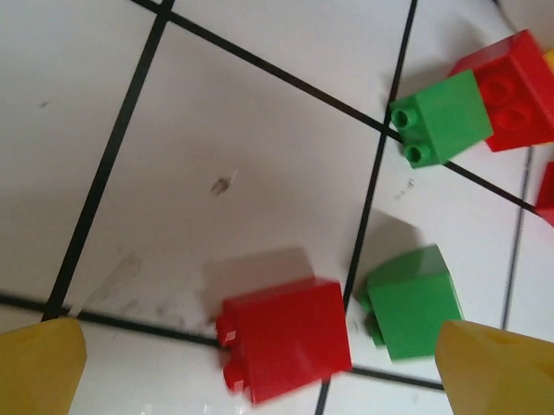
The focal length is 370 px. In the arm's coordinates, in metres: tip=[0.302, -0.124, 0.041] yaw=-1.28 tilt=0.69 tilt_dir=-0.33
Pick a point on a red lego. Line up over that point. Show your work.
Red lego: pixel (284, 331)
Spot straight below the gripper: (227, 319)
Gap right in the picture ≈ 0.018 m
Gap up in the picture ≈ -0.004 m
Picture right, in the arm's axes = (cos(yaw), sin(yaw)) = (cos(-1.28), sin(-1.28)) = (0.287, -0.958)
Picture up, in the arm's axes = (-sin(yaw), cos(yaw)) = (0.958, 0.287)
Move = gap right × picture right + gap up × picture up = 0.018 × (0.287, -0.958) + (-0.004) × (0.958, 0.287) = (0.001, -0.018) m
Target = tip + move = (0.302, -0.124) + (0.001, -0.018) = (0.303, -0.142) m
Distance to move = √(0.001² + (-0.018)²) = 0.018 m
Lined up to begin with (within 0.02 m)? 0.018 < 0.02, so yes
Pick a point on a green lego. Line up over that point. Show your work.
Green lego: pixel (441, 119)
Spot straight below the gripper: (227, 319)
Gap right in the picture ≈ 0.090 m
Gap up in the picture ≈ 0.074 m
Picture right, in the arm's axes = (cos(yaw), sin(yaw)) = (cos(-1.28), sin(-1.28)) = (0.287, -0.958)
Picture up, in the arm's axes = (-sin(yaw), cos(yaw)) = (0.958, 0.287)
Move = gap right × picture right + gap up × picture up = 0.090 × (0.287, -0.958) + 0.074 × (0.958, 0.287) = (0.097, -0.065) m
Target = tip + move = (0.302, -0.124) + (0.097, -0.065) = (0.399, -0.189) m
Distance to move = √(0.097² + (-0.065)²) = 0.117 m
Lined up to begin with (within 0.02 m)? 0.117 ≥ 0.02, so no
